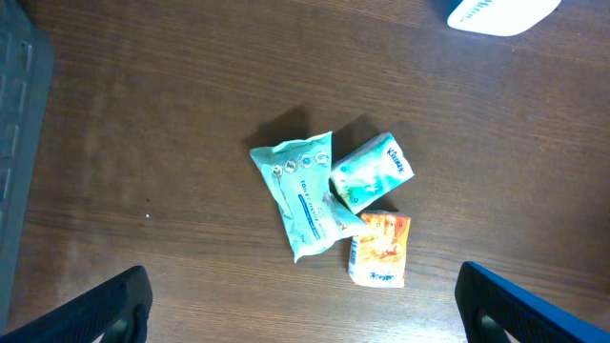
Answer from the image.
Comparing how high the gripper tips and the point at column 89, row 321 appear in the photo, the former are higher.
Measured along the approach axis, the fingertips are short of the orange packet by 0.17 m.
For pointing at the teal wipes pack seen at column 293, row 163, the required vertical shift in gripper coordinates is down.
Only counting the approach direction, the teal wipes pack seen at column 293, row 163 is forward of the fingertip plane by 0.20 m.
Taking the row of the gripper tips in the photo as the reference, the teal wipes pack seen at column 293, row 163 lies above it.
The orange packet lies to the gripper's right.
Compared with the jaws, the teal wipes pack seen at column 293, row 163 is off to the left.
